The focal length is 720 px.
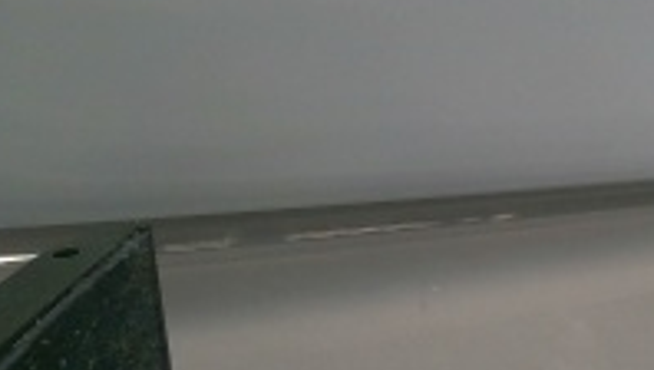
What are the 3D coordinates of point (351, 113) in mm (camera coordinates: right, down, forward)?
(6, -16, 170)

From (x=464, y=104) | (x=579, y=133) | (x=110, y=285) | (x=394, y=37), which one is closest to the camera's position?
(x=110, y=285)

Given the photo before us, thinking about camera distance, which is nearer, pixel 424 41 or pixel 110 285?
pixel 110 285

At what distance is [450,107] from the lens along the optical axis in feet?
0.583

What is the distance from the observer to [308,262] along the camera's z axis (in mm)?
182

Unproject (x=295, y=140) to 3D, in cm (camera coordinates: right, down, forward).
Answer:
(-0.7, -1.0, 17.2)

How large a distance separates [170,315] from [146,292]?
0.246ft

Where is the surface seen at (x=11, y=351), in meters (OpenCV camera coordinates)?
(-0.027, 0.015, 0.067)

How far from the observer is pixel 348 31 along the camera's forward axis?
15.2cm

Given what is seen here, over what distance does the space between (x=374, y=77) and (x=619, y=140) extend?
0.300ft

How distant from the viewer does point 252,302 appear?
170 millimetres

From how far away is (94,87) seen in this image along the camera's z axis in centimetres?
14.8

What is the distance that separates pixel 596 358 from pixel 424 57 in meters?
0.088

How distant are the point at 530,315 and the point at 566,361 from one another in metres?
0.016

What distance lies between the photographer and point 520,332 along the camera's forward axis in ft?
0.578

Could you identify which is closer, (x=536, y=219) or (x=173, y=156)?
(x=173, y=156)

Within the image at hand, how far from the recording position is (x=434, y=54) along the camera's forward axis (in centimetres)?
16.2

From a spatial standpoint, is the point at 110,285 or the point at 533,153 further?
the point at 533,153

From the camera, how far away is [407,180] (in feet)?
0.636

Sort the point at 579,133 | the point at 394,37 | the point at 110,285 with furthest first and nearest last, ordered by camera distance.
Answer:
the point at 579,133 > the point at 394,37 > the point at 110,285

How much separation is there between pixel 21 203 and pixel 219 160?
4.2 cm

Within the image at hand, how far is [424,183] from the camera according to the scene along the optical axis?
0.648 feet

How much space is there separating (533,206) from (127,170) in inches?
4.55
